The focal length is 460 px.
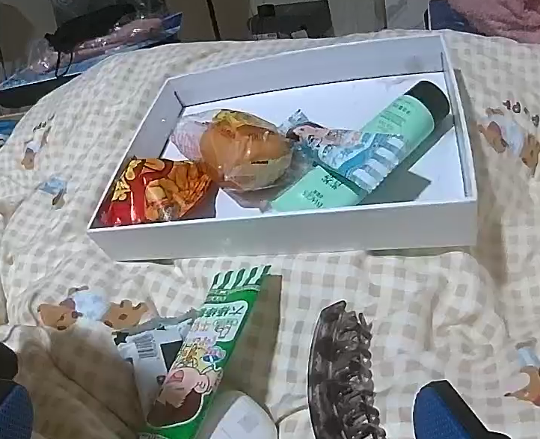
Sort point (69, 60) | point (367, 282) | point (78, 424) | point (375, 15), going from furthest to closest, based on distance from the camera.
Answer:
point (375, 15)
point (69, 60)
point (367, 282)
point (78, 424)

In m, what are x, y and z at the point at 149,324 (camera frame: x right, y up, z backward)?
(-0.069, -0.061, -0.259)

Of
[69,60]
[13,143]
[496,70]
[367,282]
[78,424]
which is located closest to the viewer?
[78,424]

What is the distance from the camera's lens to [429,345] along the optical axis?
0.723 ft

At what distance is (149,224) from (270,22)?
1.461m

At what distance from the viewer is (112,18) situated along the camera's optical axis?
102.7 centimetres

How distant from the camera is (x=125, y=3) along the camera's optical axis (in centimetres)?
107.5

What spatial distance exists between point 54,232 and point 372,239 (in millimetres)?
253

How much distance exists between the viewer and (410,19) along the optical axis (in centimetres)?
122.5

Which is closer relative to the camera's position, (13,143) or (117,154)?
(117,154)

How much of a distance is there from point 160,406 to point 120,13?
1.079 meters

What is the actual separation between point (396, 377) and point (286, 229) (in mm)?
103

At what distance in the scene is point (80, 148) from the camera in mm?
457

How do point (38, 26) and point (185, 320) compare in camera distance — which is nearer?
point (185, 320)

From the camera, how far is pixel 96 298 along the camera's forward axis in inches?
11.34

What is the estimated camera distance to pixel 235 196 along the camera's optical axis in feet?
1.062

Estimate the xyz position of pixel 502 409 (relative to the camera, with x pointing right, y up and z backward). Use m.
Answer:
(0.100, -0.077, -0.167)

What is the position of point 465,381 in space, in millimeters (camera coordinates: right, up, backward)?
(92, -72, -191)

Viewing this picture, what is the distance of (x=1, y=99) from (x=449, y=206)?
3.789 feet

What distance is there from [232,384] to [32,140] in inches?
18.33

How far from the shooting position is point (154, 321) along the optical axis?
0.856 ft

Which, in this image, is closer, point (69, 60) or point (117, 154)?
point (117, 154)

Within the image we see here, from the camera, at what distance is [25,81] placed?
0.995 metres
